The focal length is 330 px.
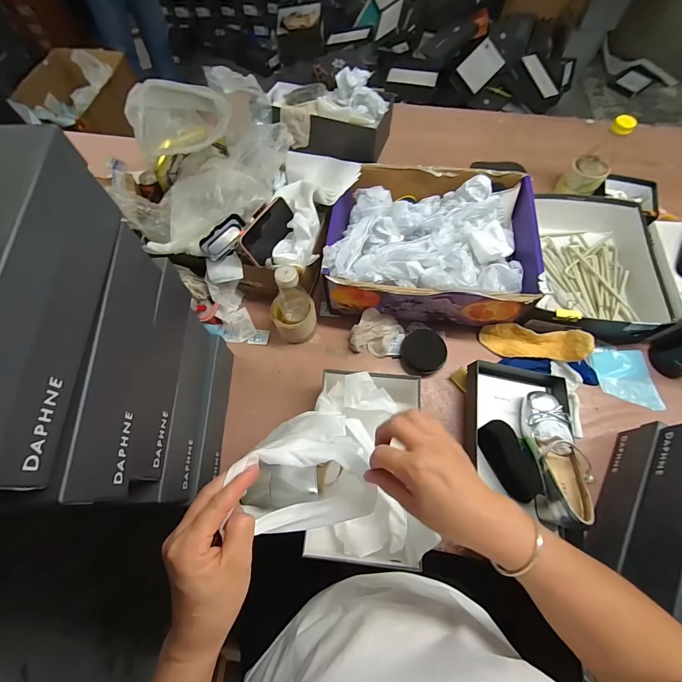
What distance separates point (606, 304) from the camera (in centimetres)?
70.8

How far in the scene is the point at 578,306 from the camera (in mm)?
717

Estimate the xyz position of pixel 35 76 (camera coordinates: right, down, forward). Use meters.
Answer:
(-1.517, -1.315, 1.659)

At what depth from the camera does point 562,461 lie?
1.851 ft

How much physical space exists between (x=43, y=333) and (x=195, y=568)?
0.222 m

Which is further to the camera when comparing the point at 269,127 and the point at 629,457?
the point at 269,127

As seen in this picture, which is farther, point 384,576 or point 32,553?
point 32,553

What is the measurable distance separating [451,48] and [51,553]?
2896 millimetres

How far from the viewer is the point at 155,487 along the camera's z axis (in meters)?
0.436

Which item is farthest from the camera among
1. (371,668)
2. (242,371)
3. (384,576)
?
(242,371)

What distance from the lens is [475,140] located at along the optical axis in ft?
3.323

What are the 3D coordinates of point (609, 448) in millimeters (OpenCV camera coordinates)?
(494, 197, 614)

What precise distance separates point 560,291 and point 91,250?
2.742ft

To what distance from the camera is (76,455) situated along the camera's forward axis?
11.41 inches

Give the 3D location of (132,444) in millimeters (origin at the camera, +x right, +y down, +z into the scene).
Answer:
(-231, 115, 371)

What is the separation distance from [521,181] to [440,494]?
69.8cm

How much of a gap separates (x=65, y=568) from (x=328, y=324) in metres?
1.225

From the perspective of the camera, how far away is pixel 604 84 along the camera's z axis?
6.591 feet

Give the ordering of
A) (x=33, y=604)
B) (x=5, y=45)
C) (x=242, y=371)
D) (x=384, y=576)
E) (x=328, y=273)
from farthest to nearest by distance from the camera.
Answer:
1. (x=5, y=45)
2. (x=33, y=604)
3. (x=242, y=371)
4. (x=328, y=273)
5. (x=384, y=576)

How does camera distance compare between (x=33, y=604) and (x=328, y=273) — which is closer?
(x=328, y=273)

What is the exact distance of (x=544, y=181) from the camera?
1009 millimetres

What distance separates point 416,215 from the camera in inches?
27.31

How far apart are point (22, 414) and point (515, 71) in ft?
8.515
